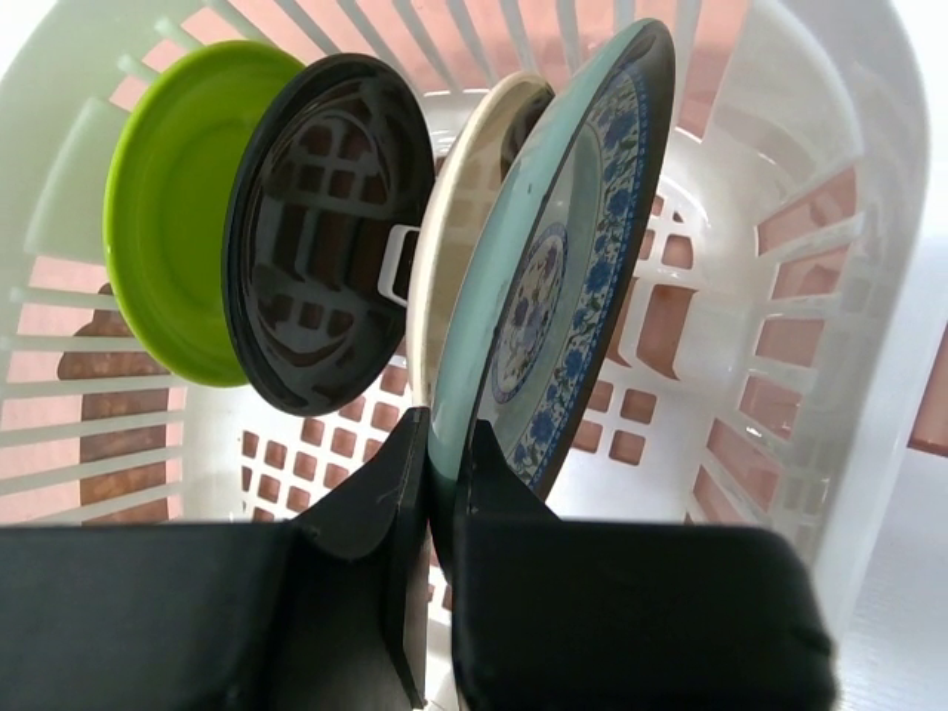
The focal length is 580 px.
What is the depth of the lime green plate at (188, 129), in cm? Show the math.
Actual span ≈ 12.5 cm
Opposite edges: (162, 363), (218, 45)
Span in pixels = √((218 − 162)² + (363 − 45)²) = 323 px
Depth = focal length × actual span ÷ span in pixels = 580 × 12.5 ÷ 323 = 22.4 cm
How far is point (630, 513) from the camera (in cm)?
29.6
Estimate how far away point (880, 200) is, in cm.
14.5
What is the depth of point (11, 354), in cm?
25.3
